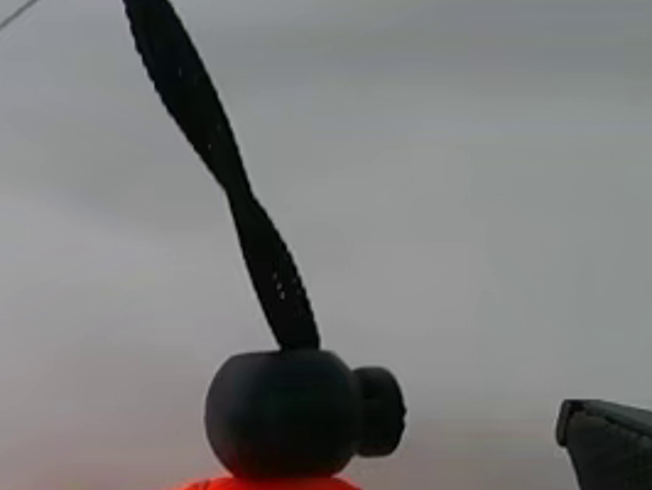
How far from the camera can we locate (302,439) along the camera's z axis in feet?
0.348

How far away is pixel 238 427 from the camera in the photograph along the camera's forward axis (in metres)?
0.106

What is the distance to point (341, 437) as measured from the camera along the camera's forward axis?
0.355ft

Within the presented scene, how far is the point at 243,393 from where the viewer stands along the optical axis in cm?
10.7

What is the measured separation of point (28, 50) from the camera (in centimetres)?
28.1
